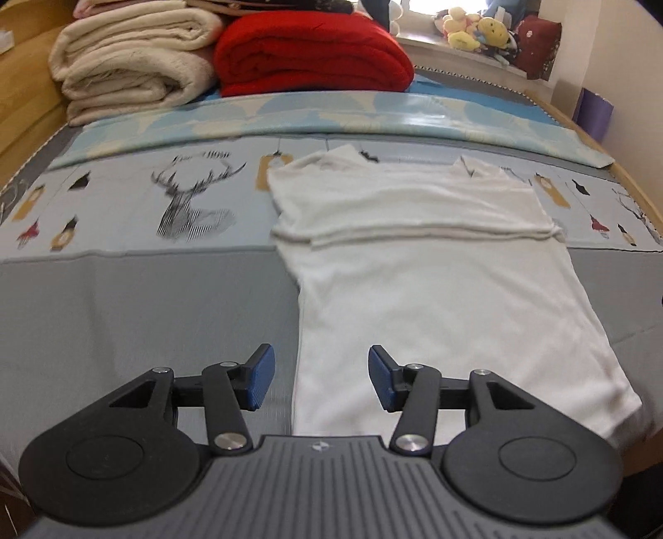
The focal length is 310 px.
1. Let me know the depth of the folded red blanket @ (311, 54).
67.9 centimeters.
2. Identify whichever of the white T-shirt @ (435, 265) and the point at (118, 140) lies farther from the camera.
The point at (118, 140).
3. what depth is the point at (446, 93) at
87.8 centimeters.
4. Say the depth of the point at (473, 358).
30.9 centimeters.
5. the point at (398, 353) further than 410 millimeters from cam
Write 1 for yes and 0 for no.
0
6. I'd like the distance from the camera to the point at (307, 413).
27.1 centimeters.
